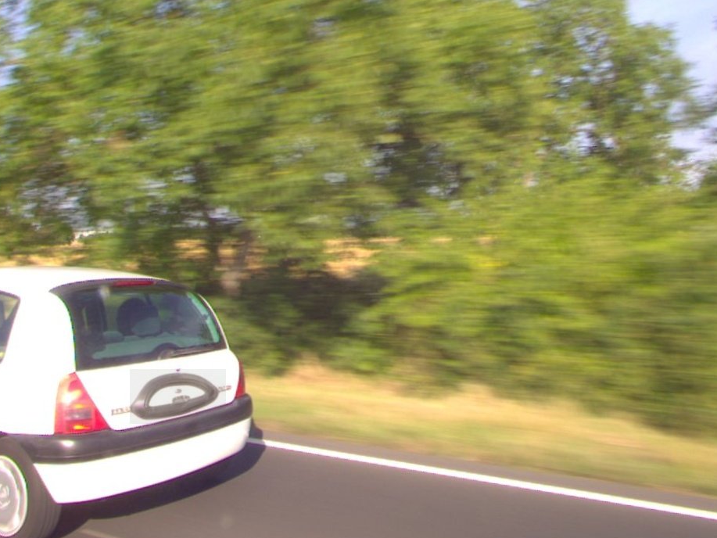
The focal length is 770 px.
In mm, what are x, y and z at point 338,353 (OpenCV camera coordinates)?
(-307, 1259, 11973)

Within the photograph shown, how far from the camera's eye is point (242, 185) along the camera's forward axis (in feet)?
28.4

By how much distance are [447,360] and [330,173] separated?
2.69 meters

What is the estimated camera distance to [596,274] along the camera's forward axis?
891 centimetres

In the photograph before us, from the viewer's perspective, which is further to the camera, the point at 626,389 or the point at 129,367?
the point at 626,389

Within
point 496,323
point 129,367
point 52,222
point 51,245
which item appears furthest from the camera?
point 51,245

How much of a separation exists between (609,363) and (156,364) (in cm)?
582

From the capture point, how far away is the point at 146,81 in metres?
9.08

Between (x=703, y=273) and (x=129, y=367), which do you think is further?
(x=703, y=273)

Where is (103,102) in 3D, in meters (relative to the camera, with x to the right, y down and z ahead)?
(-3.24, -2.04, 9.62)

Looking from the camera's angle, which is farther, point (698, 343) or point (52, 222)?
point (52, 222)

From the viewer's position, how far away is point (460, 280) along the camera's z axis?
979 cm

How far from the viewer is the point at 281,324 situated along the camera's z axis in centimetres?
1248

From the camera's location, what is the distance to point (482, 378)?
30.0 ft

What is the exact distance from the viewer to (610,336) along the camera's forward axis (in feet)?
26.2

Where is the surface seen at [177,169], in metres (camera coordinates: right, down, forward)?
(-2.27, -1.20, 9.48)

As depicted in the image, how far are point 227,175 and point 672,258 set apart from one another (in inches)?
208

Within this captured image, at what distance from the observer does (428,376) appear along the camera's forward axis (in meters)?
9.77

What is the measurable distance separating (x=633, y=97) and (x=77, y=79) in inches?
689

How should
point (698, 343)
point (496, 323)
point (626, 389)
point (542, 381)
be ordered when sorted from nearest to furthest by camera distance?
point (698, 343) → point (626, 389) → point (542, 381) → point (496, 323)

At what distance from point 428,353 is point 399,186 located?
11.9 ft

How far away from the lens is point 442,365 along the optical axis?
9.48 metres

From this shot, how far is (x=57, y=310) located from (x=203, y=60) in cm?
458
